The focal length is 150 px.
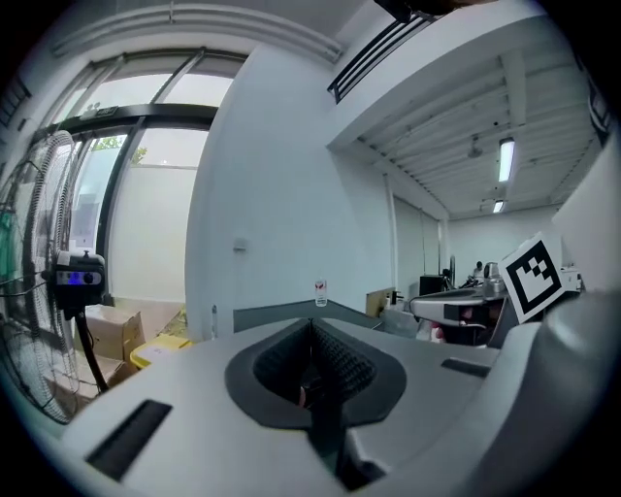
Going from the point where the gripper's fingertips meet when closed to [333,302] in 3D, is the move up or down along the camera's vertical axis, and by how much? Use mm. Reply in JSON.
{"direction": "down", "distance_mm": 340}

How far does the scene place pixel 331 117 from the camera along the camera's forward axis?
145.6cm

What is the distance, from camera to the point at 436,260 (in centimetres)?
354.1

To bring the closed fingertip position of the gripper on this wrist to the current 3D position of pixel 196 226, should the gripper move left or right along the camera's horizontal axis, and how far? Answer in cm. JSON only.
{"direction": "left", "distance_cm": 82.9}

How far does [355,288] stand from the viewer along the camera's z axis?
160.1 centimetres

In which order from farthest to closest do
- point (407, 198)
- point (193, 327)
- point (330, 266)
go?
point (407, 198) → point (330, 266) → point (193, 327)

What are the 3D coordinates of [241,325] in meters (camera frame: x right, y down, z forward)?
(-0.316, 0.380, 0.602)

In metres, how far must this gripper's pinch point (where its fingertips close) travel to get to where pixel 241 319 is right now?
0.745

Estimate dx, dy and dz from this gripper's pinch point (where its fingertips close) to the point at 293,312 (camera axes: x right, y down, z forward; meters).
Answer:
(-0.095, 0.334, 0.688)

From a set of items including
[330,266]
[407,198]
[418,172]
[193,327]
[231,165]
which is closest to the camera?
[193,327]

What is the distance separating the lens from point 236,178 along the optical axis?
3.565 feet

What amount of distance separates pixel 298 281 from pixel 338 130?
1.624m

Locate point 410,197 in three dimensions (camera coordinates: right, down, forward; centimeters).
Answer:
(217.3, -100.6, 268.4)

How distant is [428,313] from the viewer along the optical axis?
5.52 inches

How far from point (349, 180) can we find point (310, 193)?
2.136 feet

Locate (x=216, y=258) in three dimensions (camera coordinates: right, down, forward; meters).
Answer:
(-0.679, 0.104, 0.983)

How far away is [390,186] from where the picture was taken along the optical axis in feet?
7.006

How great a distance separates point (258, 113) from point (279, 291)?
5.936 feet

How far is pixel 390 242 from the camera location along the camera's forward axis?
2042 millimetres

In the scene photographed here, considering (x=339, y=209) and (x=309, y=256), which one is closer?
(x=309, y=256)

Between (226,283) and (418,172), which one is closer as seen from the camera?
(226,283)

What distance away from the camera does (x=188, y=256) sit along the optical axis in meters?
0.876

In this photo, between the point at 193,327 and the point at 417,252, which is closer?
the point at 193,327

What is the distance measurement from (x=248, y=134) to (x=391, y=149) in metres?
1.947

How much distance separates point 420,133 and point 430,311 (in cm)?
231.5

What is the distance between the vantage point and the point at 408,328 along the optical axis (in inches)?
52.90

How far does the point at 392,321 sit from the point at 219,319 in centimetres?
184.1
